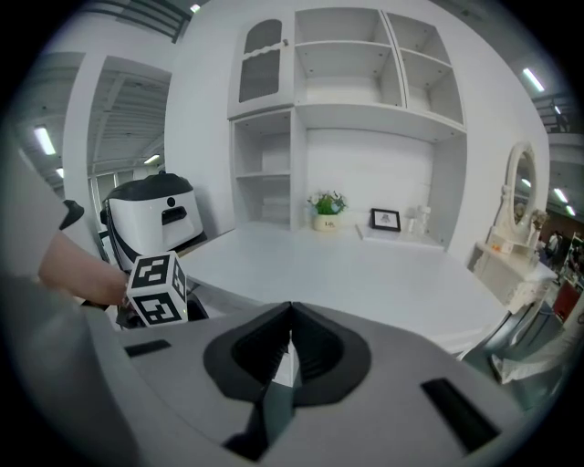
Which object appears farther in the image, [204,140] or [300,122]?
[204,140]

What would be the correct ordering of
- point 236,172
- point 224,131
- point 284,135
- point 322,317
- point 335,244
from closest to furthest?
point 322,317
point 335,244
point 236,172
point 284,135
point 224,131

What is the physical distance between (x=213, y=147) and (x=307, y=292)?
3.442ft

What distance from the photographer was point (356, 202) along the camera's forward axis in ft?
2.204

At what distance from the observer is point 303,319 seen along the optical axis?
86mm

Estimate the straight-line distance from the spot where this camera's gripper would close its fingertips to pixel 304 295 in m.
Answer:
0.166

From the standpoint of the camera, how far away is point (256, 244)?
46.5 cm

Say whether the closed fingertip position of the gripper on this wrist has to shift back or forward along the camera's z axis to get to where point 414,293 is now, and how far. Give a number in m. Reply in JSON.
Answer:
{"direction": "forward", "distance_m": 0.132}

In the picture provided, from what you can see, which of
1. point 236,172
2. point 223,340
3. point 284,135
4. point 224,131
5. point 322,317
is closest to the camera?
point 223,340

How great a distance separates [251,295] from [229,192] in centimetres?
81.4

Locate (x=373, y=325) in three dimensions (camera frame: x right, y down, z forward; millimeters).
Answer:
(47, 53, 65)

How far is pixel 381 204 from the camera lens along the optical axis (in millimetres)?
637

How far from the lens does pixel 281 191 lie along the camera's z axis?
2.484 feet

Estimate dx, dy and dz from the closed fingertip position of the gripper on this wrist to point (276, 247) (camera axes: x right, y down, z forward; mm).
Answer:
(-48, -10, 344)

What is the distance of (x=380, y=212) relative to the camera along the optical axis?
0.631 m

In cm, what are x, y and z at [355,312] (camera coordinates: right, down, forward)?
(11.0, 13.9, 21.4)

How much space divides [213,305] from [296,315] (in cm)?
50.1

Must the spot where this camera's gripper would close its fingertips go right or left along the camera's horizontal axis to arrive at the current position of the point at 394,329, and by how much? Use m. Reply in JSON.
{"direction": "right", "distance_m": 0.063}

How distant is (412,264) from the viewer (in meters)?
0.346

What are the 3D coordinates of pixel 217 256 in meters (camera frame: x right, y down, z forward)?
(-0.232, 0.068, 0.386)

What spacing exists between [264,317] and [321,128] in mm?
783

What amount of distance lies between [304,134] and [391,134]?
43.7 cm

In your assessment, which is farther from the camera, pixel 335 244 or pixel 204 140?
pixel 204 140

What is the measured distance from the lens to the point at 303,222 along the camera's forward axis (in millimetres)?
696

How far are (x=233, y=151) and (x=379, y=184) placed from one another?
0.707 m

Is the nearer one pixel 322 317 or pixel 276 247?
pixel 322 317

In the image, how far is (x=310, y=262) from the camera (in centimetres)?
36.9
